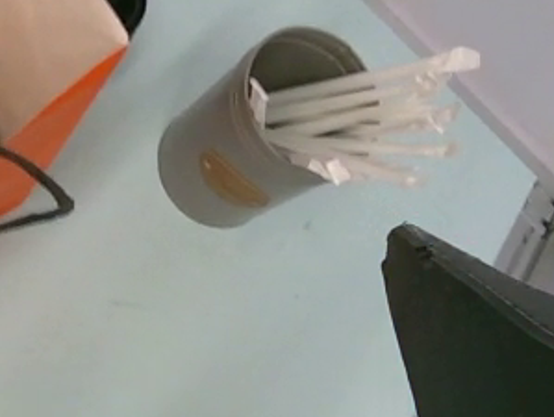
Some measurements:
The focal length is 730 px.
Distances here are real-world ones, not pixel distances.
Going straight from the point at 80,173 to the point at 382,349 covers 29.8cm.
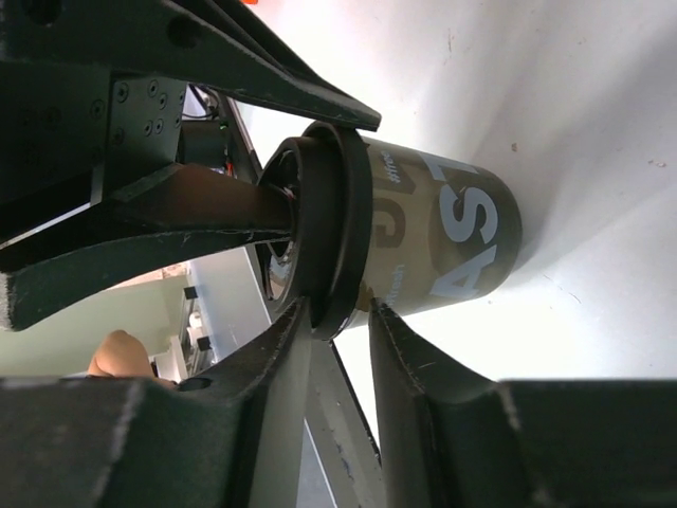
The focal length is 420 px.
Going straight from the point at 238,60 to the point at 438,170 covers 8.6cm.
